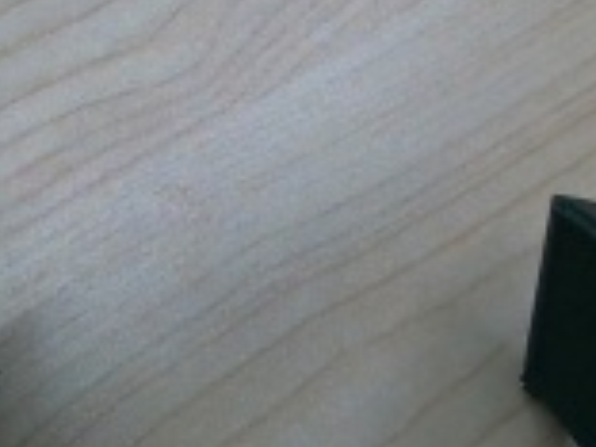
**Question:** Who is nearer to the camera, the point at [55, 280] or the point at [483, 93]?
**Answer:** point at [55, 280]

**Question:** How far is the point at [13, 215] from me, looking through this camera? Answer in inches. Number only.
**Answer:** 4.3

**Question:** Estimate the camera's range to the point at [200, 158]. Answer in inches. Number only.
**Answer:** 4.6

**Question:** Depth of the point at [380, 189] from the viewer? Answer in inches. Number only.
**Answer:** 4.7

